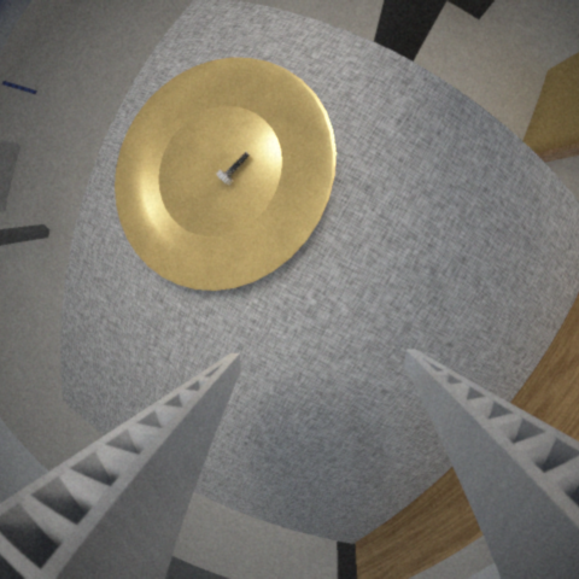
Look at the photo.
To reach the plate at column 208, row 138, the hand has to go left.
The bolt at column 232, row 170 is located 229 mm from the end effector's fingertips.
Relative to where the jaws point in the wrist view, the plate at column 208, row 138 is 161 mm up.
